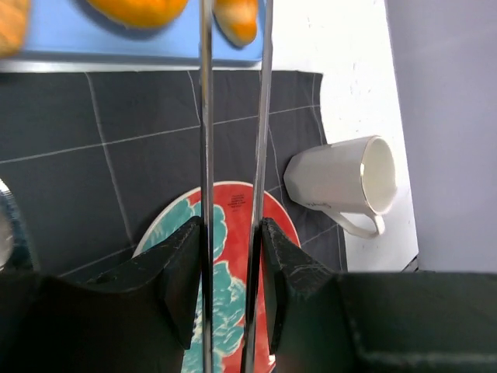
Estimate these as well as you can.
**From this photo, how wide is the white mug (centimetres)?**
11.4

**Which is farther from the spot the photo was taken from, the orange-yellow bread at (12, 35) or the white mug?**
white mug

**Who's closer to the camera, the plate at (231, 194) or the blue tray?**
blue tray

